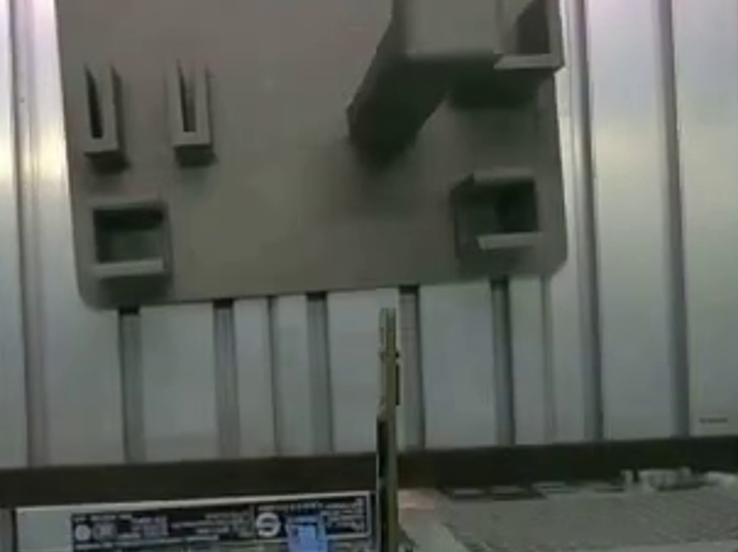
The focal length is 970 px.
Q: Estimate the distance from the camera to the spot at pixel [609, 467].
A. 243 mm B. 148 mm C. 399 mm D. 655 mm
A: C. 399 mm
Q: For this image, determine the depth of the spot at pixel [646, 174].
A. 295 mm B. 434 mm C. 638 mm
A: B. 434 mm
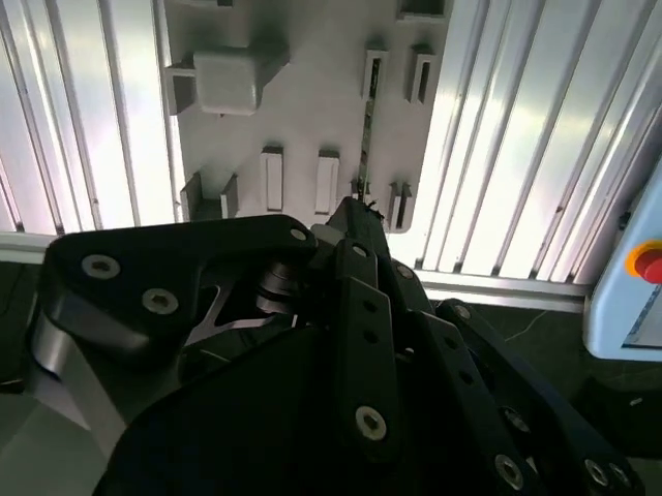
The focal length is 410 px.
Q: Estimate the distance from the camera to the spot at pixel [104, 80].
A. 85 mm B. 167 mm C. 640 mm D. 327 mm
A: D. 327 mm
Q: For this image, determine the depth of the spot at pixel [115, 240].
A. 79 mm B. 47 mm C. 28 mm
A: A. 79 mm
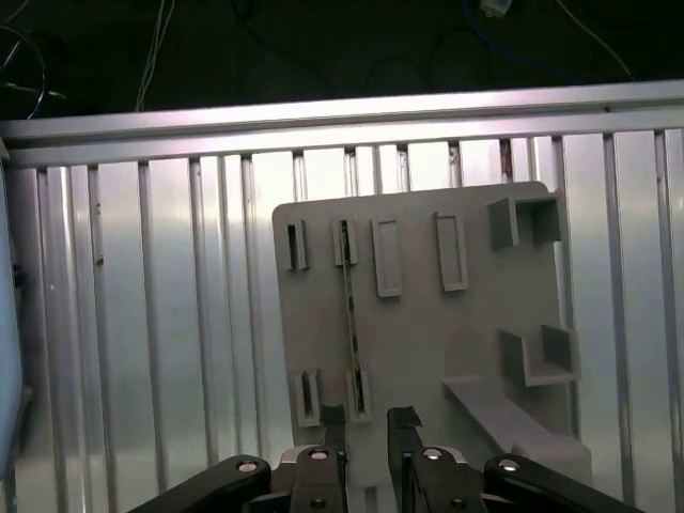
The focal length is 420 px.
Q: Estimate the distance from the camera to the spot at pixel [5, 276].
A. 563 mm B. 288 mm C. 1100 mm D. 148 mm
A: B. 288 mm
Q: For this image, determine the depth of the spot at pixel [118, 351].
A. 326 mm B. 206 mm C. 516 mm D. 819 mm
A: A. 326 mm
